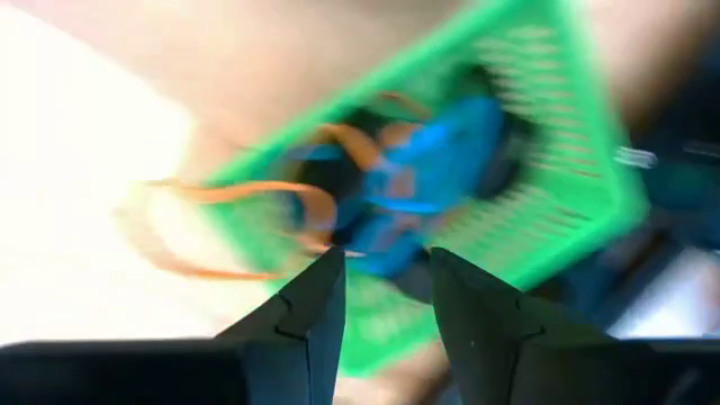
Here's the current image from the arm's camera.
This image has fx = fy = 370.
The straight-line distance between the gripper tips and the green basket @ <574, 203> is 11.6 centimeters.
